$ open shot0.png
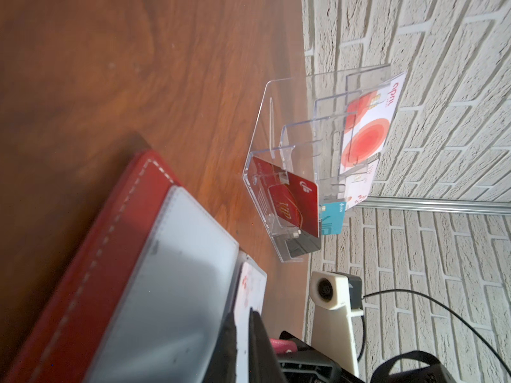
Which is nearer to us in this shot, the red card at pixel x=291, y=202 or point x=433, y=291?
the red card at pixel x=291, y=202
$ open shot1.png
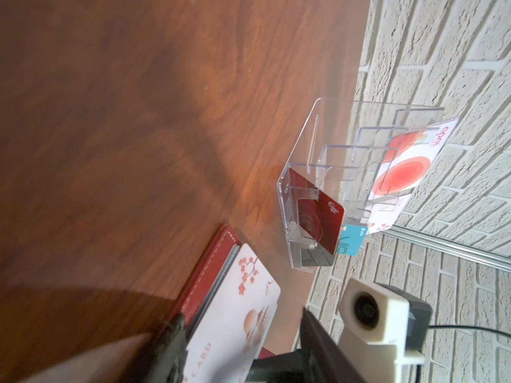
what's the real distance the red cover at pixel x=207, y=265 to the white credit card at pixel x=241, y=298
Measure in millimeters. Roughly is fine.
around 35mm
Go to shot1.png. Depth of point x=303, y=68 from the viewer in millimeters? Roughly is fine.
around 161mm
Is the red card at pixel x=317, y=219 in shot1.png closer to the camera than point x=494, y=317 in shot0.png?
yep
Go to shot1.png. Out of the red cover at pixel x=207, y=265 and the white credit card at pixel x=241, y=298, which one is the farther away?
the white credit card
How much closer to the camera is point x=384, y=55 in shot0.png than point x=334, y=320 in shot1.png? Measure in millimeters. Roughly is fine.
321mm
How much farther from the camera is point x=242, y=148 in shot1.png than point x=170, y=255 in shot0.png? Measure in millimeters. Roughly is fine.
39mm
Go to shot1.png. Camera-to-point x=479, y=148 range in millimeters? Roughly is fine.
around 500mm
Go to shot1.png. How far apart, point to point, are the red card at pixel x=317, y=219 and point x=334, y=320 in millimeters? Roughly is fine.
around 741mm
